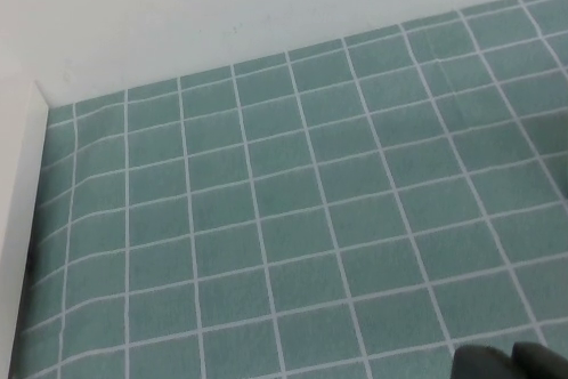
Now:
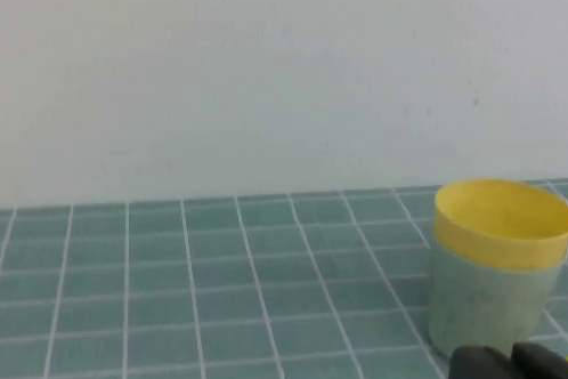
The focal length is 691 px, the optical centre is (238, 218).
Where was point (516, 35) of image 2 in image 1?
out of view
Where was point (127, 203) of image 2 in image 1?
[231, 66]
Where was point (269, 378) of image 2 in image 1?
[405, 258]
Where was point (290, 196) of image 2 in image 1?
[402, 28]
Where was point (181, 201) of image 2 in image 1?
[286, 54]
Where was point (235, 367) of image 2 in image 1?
[370, 249]
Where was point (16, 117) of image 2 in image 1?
[105, 2]
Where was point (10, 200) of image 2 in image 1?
[119, 82]
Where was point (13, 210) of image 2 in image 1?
[124, 93]
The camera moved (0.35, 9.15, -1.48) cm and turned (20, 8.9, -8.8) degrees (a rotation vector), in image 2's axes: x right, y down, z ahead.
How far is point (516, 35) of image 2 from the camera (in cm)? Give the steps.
In image 1: out of view, so can't triangulate
Depth ≈ 62.6 cm
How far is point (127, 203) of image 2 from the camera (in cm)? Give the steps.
In image 1: (231, 66)
Lens distortion: small
Without the rotation = (231, 66) rotated by (-20, -8.9, 8.8) degrees = (128, 302)
Shift in y = 302 − 203 = 99 px
Pixels from centre = 302 − 218 = 84 px
Depth = (focal length × move down − pixels from centre × move ahead) ÷ shift = (691 × 9.15 − 84 × (-1.48)) ÷ 99 = (6322.65 − (-124.32)) ÷ 99 = 6446.97 ÷ 99 = 65.1 cm
